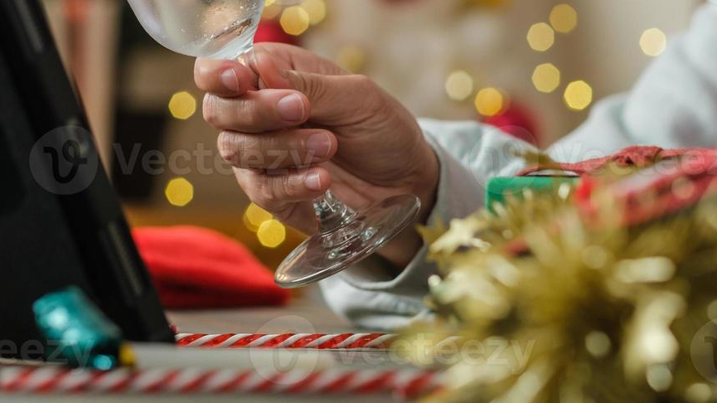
Input: Estimate depth: the red decorative cloth at [205, 269]. [mm]
Output: 1043 millimetres.
